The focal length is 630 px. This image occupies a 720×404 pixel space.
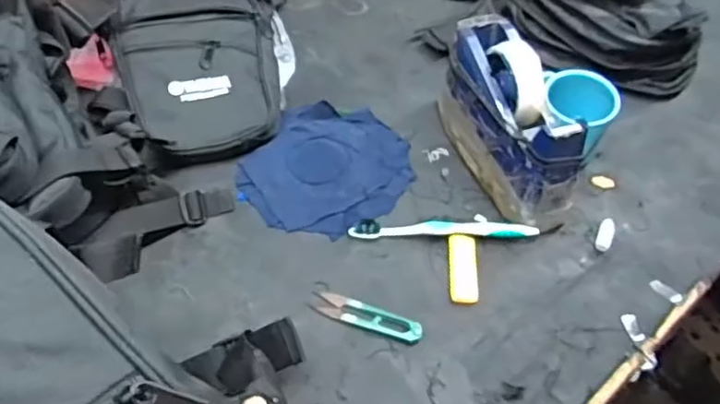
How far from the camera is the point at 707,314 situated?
4.954ft

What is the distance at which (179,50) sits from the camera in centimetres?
68.4

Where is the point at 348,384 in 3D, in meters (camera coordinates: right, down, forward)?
(-0.010, 0.151, 0.524)

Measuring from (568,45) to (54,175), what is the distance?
0.593 m

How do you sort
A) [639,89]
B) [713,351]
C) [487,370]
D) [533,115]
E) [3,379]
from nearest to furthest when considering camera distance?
1. [3,379]
2. [487,370]
3. [533,115]
4. [639,89]
5. [713,351]

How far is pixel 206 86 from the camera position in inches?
26.35

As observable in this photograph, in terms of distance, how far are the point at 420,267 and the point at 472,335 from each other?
83 millimetres

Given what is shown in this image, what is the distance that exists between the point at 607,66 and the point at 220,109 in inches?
17.89

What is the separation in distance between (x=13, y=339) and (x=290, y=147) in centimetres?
43.0

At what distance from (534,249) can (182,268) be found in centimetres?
33.6

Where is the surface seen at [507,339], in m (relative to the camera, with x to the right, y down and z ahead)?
(0.129, 0.121, 0.553)

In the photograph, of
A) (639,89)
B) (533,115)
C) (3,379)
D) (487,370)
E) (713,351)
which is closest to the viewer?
(3,379)

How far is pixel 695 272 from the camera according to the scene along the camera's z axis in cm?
61.6

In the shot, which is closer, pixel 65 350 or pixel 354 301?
pixel 65 350

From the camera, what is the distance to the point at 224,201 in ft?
2.088

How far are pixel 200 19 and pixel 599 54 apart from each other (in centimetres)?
46.9

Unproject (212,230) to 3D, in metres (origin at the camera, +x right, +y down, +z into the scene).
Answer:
(-0.143, 0.027, 0.612)

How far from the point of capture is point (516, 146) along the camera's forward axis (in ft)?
1.950

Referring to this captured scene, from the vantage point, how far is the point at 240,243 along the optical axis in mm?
599

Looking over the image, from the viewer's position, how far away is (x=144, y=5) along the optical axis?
70.8 cm

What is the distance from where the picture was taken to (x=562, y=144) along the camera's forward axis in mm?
566

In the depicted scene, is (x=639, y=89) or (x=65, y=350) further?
(x=639, y=89)

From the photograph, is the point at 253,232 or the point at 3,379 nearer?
the point at 3,379
